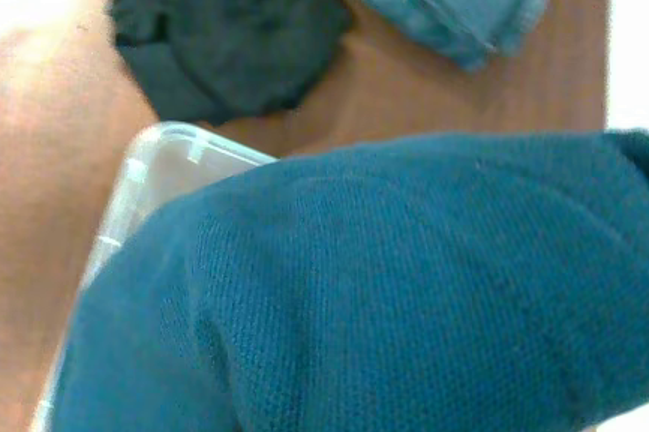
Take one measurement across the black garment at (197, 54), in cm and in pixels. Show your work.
True size ~ 17.7 cm
Endpoints: (122, 54), (333, 54)
Apparent size = 333 - 122 = 211 px
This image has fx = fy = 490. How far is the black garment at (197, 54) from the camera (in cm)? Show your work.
Distance = focal length * true size / apparent size = 490 * 17.7 / 211 = 41.1 cm
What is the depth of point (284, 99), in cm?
40.4
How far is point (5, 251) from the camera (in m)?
0.345
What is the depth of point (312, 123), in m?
0.447
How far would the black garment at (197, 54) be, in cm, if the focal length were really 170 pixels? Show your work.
Distance = focal length * true size / apparent size = 170 * 17.7 / 211 = 14.3 cm
